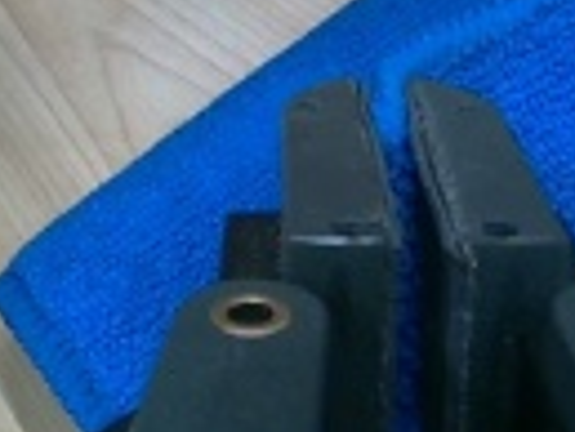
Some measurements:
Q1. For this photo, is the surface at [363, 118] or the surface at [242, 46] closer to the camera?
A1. the surface at [363, 118]

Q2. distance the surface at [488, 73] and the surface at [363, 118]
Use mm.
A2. 37 mm

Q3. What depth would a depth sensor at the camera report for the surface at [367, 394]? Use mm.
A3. 79 mm

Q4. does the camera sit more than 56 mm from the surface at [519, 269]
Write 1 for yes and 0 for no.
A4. 1

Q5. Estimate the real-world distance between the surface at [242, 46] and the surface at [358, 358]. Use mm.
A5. 130 mm

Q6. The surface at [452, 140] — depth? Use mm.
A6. 93 mm

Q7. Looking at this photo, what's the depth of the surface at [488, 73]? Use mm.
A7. 127 mm

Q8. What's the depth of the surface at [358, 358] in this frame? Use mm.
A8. 79 mm

